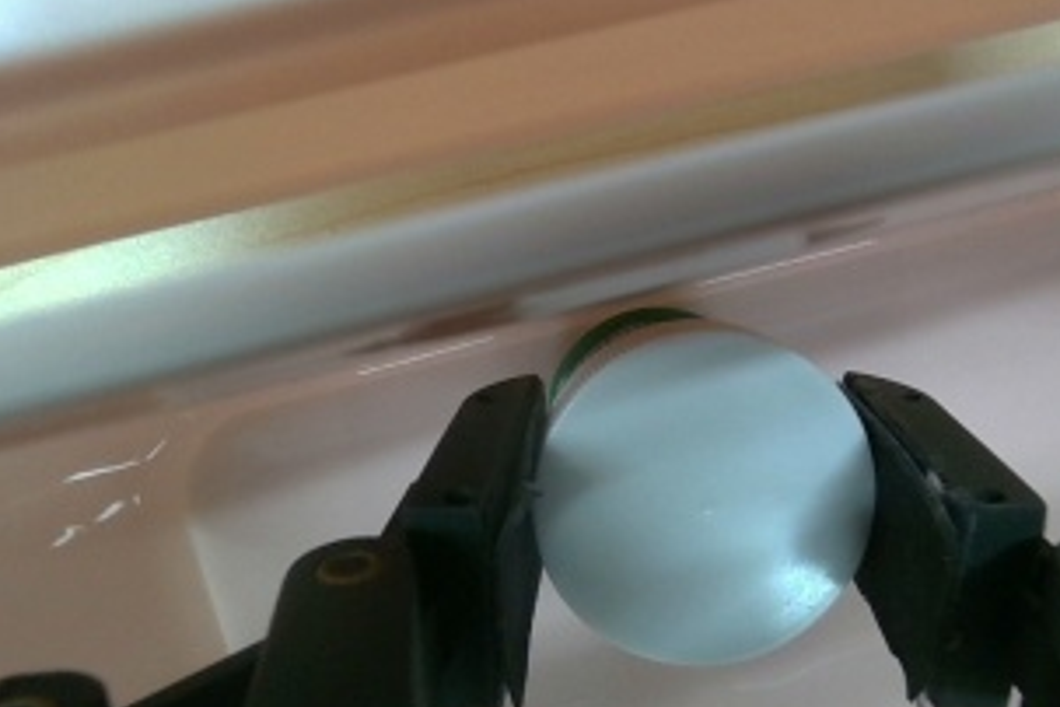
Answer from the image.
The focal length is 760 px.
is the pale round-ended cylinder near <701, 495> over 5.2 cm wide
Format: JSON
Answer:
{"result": false}
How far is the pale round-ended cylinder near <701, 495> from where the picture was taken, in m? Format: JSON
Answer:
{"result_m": 0.088}
